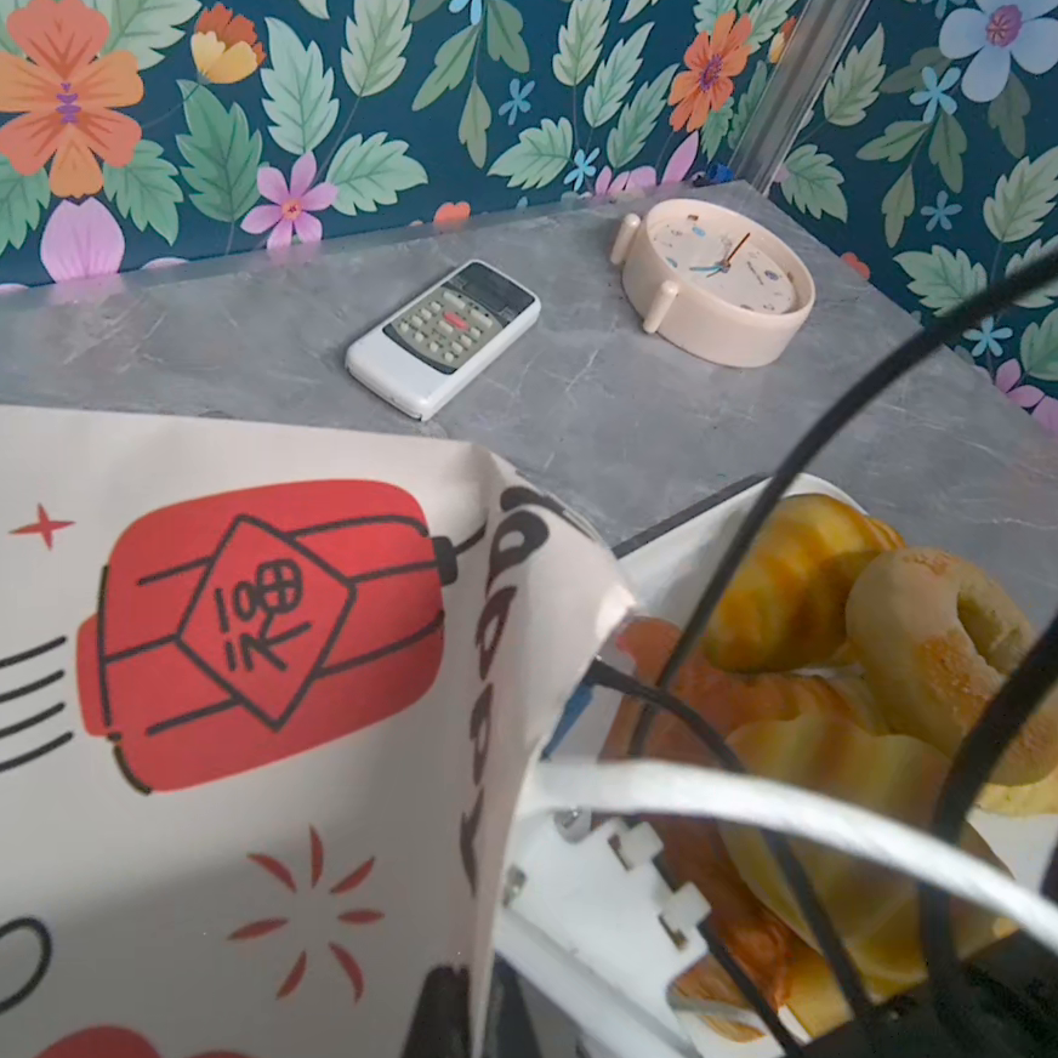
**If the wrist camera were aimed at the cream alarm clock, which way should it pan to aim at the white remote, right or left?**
Left

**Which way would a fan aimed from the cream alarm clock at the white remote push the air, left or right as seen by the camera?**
Left

